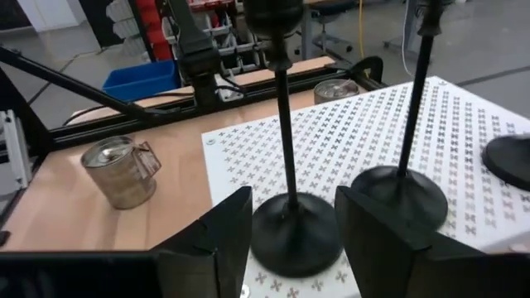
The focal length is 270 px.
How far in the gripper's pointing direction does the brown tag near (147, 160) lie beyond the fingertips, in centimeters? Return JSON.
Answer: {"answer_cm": 28.6}
